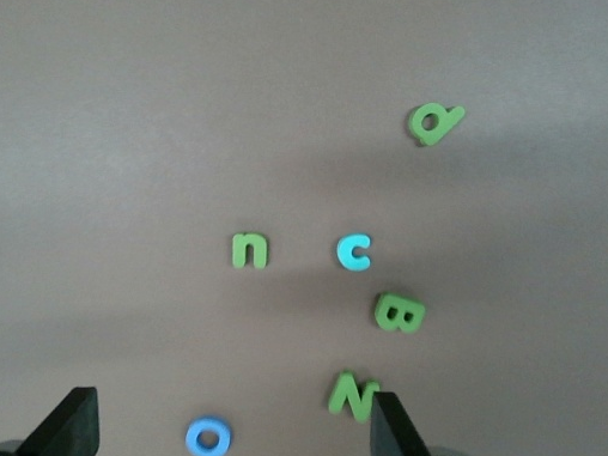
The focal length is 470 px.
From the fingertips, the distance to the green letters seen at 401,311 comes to 19.0 cm.
